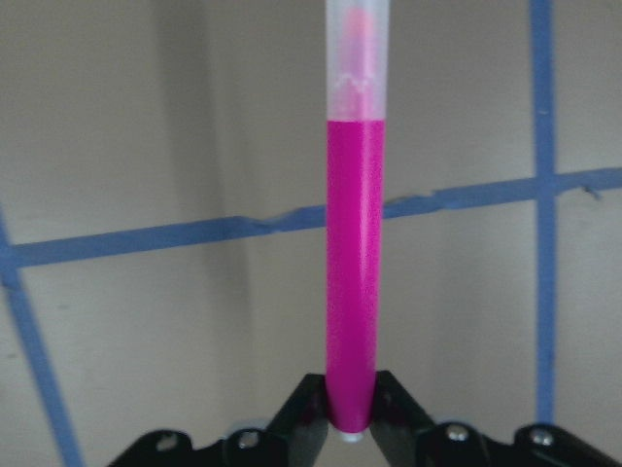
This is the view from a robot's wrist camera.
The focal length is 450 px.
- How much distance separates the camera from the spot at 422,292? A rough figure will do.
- The camera depth at the spot at 422,292 is 22 cm.
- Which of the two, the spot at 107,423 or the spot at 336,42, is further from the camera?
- In terms of distance to the camera, between the spot at 107,423 and the spot at 336,42 the larger belongs to the spot at 107,423.
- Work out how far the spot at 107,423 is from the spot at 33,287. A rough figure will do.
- The spot at 107,423 and the spot at 33,287 sit about 8 cm from each other.
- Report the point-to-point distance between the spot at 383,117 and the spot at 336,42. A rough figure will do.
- The straight-line distance between the spot at 383,117 and the spot at 336,42 is 2 cm.
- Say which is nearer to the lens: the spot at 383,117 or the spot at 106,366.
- Of the spot at 383,117 and the spot at 106,366, the lower depth value goes to the spot at 383,117.
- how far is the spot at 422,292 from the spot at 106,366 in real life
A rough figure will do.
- Taking depth into account, the spot at 106,366 and the spot at 422,292 are 15 cm apart.
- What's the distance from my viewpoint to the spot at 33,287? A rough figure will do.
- Seen from the camera, the spot at 33,287 lies at a depth of 20 cm.
